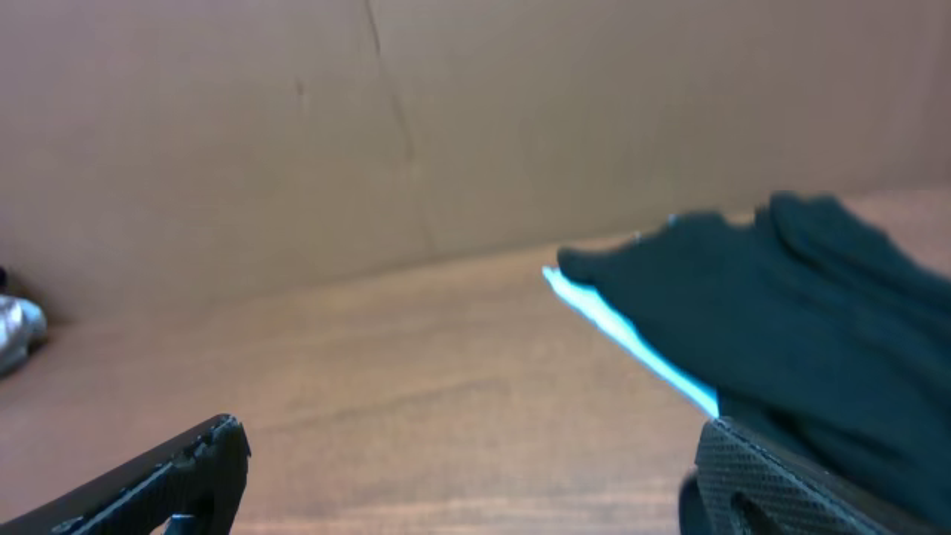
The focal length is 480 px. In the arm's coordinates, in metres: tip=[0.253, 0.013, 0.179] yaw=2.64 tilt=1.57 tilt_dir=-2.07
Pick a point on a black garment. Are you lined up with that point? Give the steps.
Black garment: at (783, 305)
Spot straight below the gripper: below the image
Offset right in the image ≈ 0.232 m
Offset up in the image ≈ 0.284 m
Image right, in the arm's axes = (cos(yaw), sin(yaw)) = (cos(2.64), sin(2.64)) = (-0.877, 0.481)
Image up, in the arm's axes = (-sin(yaw), cos(yaw)) = (-0.481, -0.877)
Move = offset right × image right + offset up × image up = 0.232 × (-0.877, 0.481) + 0.284 × (-0.481, -0.877) = (-0.340, -0.137) m
Goal = tip + move = (0.253, 0.013) + (-0.340, -0.137) = (-0.087, -0.124) m
Distance to move = √((-0.340)² + (-0.137)²) = 0.367 m
Lined up (within 0.02 m)? 0.367 ≥ 0.02, so no
